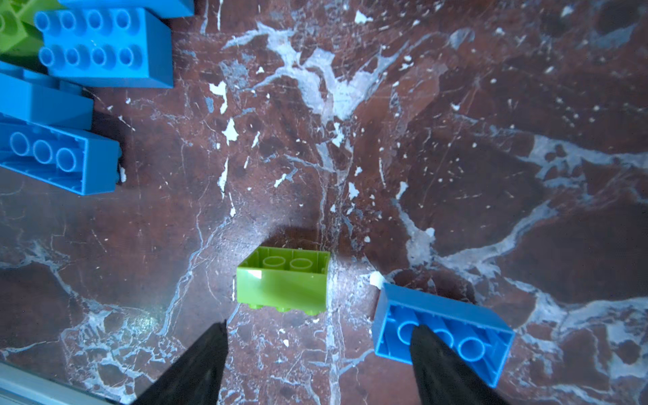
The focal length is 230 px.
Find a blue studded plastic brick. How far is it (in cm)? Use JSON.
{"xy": [469, 326], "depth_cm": 12.4}
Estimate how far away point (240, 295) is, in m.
0.12
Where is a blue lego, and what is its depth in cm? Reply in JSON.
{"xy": [57, 110], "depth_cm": 13.3}
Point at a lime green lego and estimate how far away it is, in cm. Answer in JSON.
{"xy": [280, 276], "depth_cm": 11.7}
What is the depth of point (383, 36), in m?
0.12
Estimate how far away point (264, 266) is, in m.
0.12
